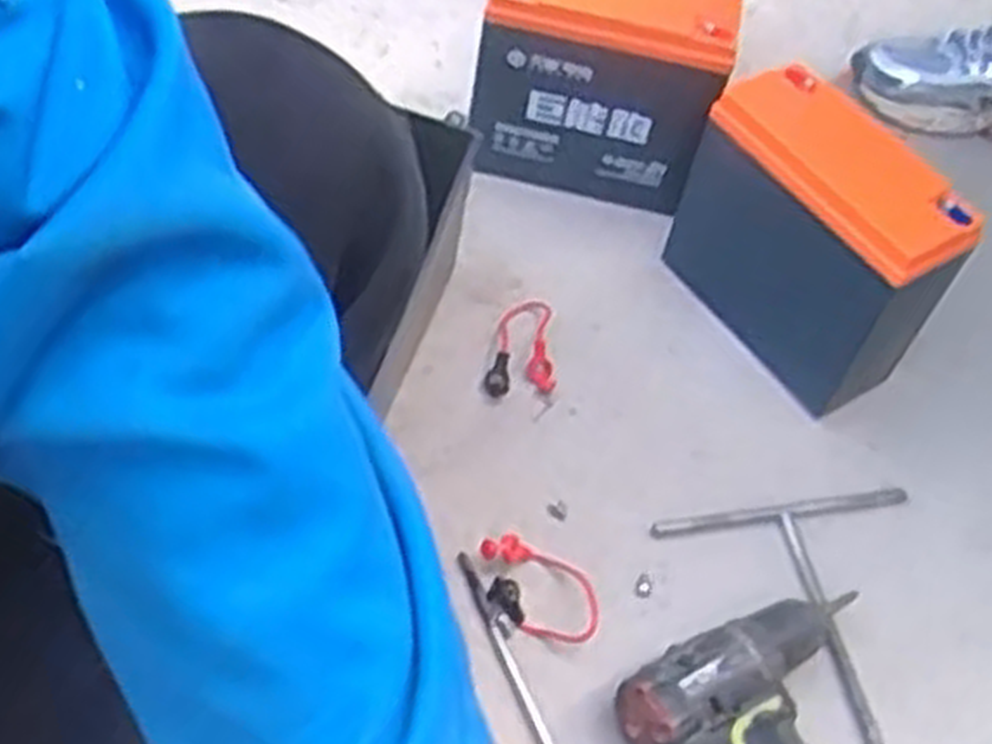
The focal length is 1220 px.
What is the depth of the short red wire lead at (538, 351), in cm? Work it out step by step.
Endpoints: (542, 300), (542, 399)
Actual size ≈ 7.1 cm
Size in pixels = 399 − 300 = 99 px
Distance from the camera = focal length × actual size ÷ size in pixels = 1220 × 7.1 ÷ 99 = 87.5 cm
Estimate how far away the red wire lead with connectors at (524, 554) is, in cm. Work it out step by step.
Endpoints: (477, 556), (600, 625)
Actual size ≈ 8.7 cm
Size in pixels = √((600 − 477)² + (625 − 556)²) = 141 px
Distance from the camera = focal length × actual size ÷ size in pixels = 1220 × 8.7 ÷ 141 = 75.3 cm
